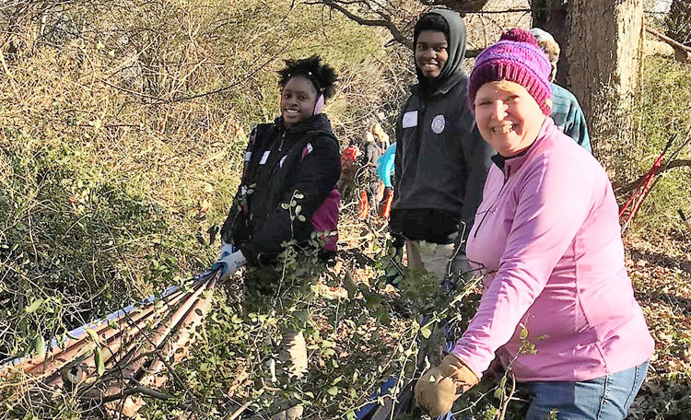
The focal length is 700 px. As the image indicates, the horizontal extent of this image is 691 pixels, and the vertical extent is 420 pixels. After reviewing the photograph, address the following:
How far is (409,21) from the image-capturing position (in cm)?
794

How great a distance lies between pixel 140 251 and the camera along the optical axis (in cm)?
393

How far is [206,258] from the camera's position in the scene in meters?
4.24

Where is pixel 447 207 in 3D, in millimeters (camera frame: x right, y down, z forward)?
(446, -10, 3068)

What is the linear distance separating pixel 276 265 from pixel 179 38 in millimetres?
5355

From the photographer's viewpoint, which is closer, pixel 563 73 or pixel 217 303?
pixel 217 303

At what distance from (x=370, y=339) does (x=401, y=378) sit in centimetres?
43

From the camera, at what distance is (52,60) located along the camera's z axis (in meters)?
5.37

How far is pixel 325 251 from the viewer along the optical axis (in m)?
3.06

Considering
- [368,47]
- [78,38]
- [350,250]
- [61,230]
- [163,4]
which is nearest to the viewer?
[350,250]

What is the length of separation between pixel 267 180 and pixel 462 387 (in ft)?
6.23

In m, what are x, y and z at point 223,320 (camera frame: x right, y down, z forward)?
(-0.45, 0.41, 2.60)

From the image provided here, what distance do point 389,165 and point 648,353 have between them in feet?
26.8

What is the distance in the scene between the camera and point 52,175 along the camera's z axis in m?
4.07

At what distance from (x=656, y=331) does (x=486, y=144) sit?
2941 millimetres

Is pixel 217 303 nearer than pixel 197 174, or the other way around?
pixel 217 303

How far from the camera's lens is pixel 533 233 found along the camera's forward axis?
1522mm

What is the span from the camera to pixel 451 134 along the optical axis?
9.94 feet

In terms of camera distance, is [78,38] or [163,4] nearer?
[78,38]

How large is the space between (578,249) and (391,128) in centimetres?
1400

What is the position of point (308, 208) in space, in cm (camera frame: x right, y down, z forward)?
(-16, -1, 301)

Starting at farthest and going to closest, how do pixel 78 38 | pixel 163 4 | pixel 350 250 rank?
pixel 163 4
pixel 78 38
pixel 350 250

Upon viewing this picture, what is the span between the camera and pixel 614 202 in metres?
1.64
